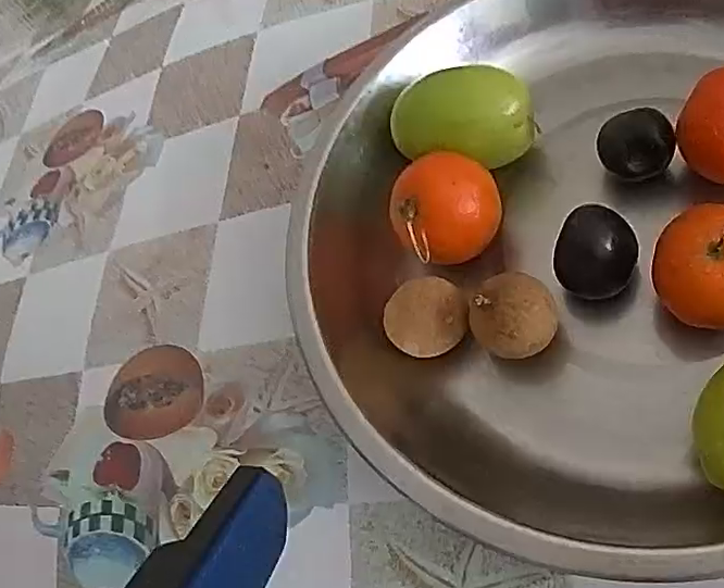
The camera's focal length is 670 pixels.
Tell me the distance between the camera and pixel (609, 42). [m] About 0.240 metres.
What is the direct line distance between pixel (4, 563) and pixel (329, 9) in m? ~0.305 metres
Find the real distance, not the image one, between pixel (539, 475) and pixel (432, 316). [m] roughly 0.057 metres
Depth estimate for pixel (157, 280), please. [m] It's 0.282 metres away.
Using depth, how far is pixel (157, 280) from pixel (489, 76) in m? I get 0.162 metres.
Checking: how far is pixel (329, 9) from my camera right now in m? I'd say 0.325 metres.
Please tell me the depth of pixel (489, 76) as seen from the camera. [m] 0.215 metres, roughly.
